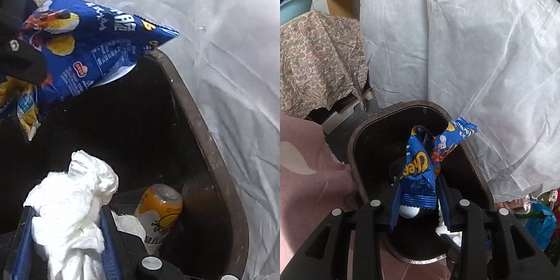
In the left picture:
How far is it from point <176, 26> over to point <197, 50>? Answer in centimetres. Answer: Close to 4.2 centimetres.
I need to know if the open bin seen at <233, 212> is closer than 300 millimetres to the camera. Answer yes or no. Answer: Yes.
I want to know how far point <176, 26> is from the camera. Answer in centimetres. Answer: The depth is 27.5 centimetres.
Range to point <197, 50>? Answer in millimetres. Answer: Its depth is about 256 millimetres.
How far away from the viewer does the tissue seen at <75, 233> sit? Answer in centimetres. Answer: Roughly 10.0 centimetres from the viewpoint.
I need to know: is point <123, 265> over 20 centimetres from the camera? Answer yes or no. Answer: No.
